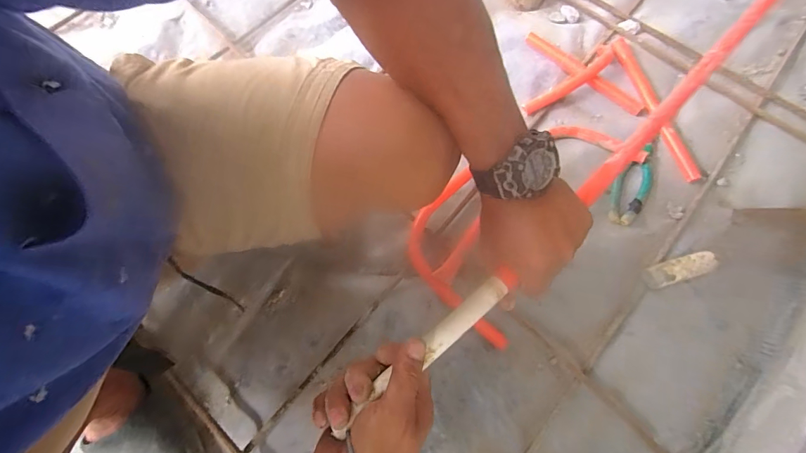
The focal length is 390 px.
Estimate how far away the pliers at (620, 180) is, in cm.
66.2
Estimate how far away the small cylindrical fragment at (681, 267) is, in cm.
59.1
